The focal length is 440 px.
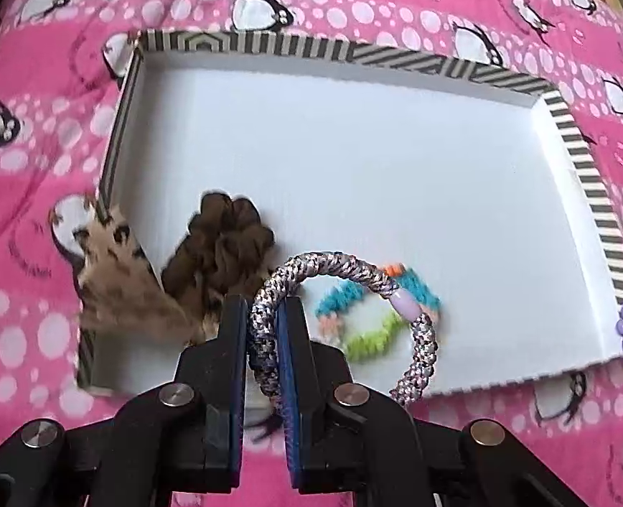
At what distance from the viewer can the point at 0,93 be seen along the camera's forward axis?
24.0 centimetres

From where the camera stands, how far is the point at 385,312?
0.241 meters

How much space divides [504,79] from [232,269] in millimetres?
264

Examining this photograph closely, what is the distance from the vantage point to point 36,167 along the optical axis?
22.9cm

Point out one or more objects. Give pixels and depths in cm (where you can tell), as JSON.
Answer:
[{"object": "brown scrunchie", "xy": [225, 250], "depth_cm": 21.3}, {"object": "tan bow", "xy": [121, 286], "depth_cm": 17.0}, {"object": "silver braided bracelet", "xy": [340, 272]}, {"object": "white tray", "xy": [584, 161], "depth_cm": 29.0}, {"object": "colourful bead bracelet", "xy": [372, 322]}]

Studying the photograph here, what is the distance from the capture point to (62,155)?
23.8 cm

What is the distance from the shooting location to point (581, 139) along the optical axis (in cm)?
29.1

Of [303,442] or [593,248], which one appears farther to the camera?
[593,248]

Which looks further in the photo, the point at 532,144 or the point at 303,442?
the point at 532,144

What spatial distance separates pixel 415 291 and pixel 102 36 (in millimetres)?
281

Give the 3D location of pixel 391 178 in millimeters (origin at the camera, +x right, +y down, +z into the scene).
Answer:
(52, -48, 281)

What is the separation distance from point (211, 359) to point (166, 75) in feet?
0.811

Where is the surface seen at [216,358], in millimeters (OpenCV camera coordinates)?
(-21, 24, 95)

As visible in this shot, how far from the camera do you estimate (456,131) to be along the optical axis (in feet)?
1.020

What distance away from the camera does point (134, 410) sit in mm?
75

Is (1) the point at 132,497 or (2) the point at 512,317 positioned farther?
(2) the point at 512,317

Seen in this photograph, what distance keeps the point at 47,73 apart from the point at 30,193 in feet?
0.322

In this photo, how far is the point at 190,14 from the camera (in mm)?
304
